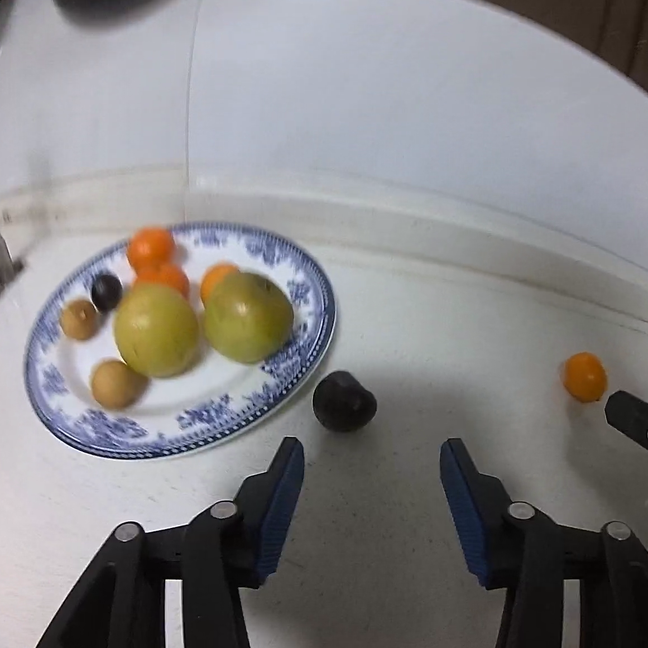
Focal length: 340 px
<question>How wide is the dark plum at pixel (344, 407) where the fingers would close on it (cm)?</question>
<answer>3.0 cm</answer>
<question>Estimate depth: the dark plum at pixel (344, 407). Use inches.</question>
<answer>6.2 in</answer>
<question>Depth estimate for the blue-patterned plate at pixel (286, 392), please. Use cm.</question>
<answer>16.3 cm</answer>
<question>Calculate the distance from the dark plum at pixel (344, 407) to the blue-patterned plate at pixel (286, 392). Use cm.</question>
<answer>3.0 cm</answer>
